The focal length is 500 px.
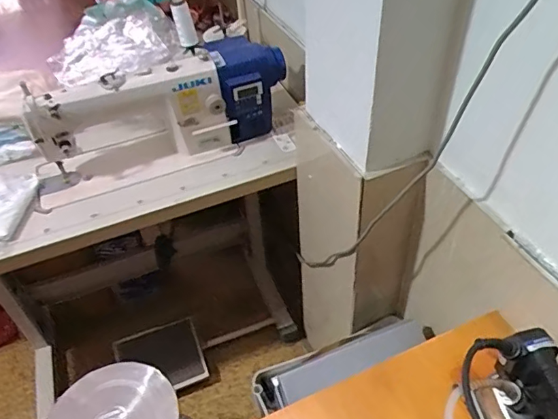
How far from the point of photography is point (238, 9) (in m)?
1.375

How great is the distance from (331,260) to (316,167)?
0.710ft

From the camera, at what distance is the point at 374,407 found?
0.705m

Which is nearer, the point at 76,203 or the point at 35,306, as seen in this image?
the point at 76,203

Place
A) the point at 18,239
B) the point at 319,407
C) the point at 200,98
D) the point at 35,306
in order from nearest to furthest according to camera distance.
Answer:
the point at 319,407, the point at 18,239, the point at 200,98, the point at 35,306

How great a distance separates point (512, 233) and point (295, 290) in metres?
0.899

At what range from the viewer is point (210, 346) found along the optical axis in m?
1.613

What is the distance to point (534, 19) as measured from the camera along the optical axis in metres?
0.582

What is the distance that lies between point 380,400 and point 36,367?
4.113ft

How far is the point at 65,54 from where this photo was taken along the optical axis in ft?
4.078

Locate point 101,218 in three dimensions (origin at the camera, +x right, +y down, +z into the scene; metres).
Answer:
(-0.379, 0.020, 1.059)

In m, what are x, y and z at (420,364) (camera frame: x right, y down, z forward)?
(0.212, 0.232, 0.742)

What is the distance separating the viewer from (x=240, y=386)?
5.054 feet

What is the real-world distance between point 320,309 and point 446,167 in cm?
80.1

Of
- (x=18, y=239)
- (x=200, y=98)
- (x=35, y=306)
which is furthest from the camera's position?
(x=35, y=306)

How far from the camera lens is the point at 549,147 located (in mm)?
653

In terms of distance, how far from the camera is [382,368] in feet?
2.438

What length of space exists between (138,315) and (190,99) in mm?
922

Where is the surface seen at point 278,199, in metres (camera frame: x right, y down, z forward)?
(-0.001, -0.031, 1.567)

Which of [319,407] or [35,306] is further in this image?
[35,306]

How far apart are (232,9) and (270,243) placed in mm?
724

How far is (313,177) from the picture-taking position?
1.156m

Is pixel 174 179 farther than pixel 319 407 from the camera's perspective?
Yes
